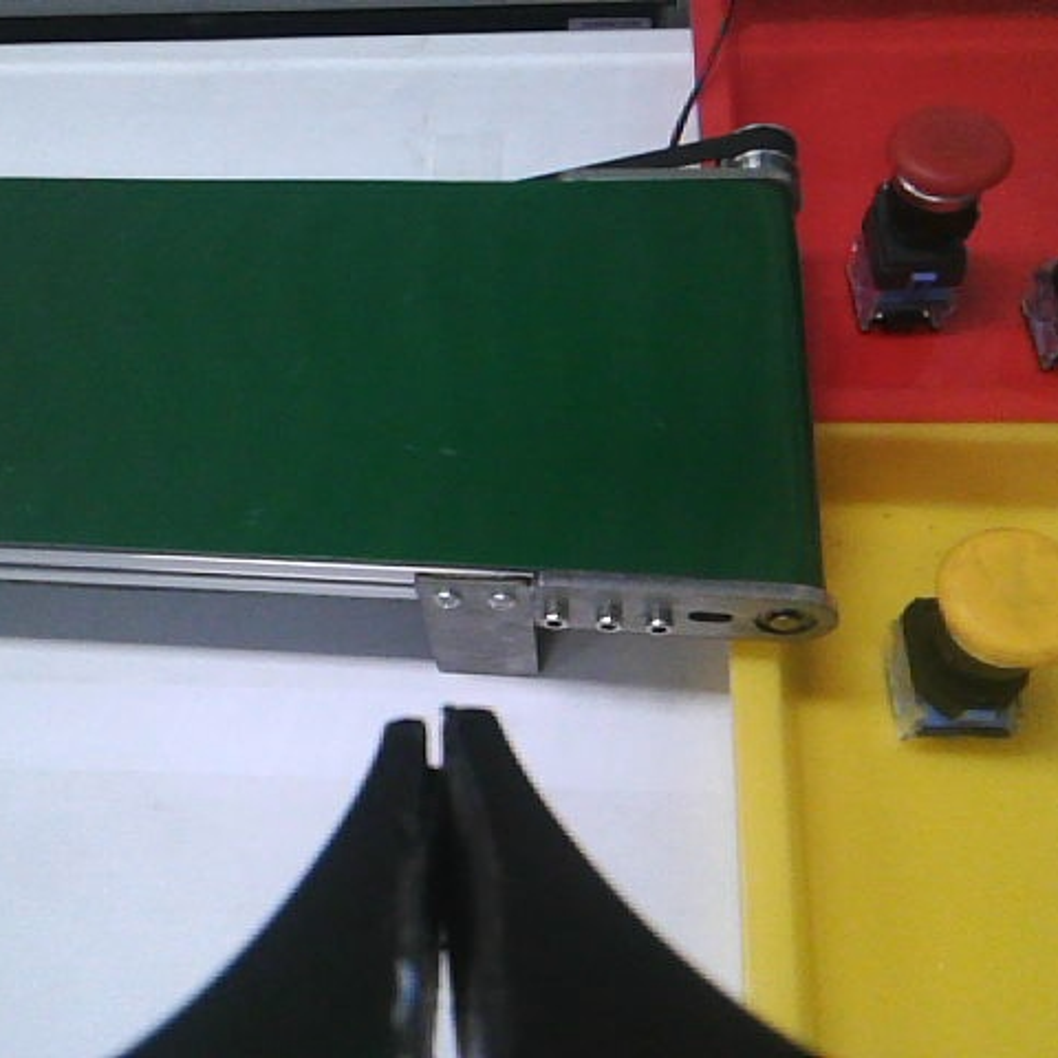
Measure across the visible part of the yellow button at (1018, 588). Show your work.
Physical size ≈ 3.6 cm
Edges: (1018, 530), (1018, 666)
Apparent size = 666 - 530 = 136 px
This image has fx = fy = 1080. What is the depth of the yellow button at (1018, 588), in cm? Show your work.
Depth = focal length · physical size / apparent size = 1080 · 3.6 / 136 = 28.6 cm
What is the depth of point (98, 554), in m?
0.32
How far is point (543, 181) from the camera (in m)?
0.37
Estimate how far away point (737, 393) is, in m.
0.32
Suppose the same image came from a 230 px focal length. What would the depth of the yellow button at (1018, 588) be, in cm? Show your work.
Depth = focal length · physical size / apparent size = 230 · 3.6 / 136 = 6.1 cm
